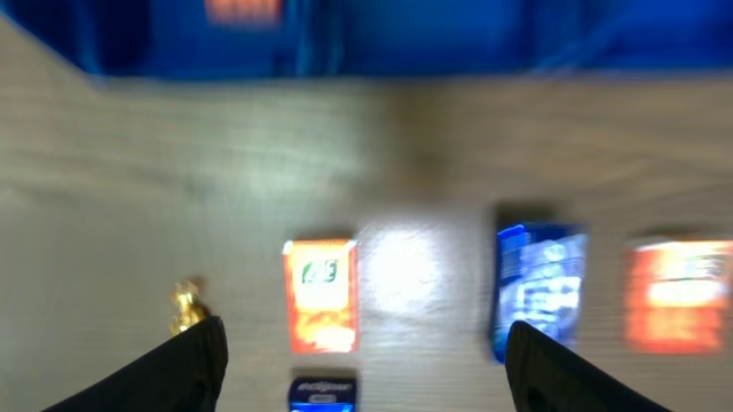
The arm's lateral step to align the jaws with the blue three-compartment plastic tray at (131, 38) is 120 millimetres to the left.
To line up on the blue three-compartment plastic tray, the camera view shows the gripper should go up.
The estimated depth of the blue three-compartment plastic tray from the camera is 180 millimetres.
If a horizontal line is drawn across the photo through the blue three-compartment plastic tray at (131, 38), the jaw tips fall below it.
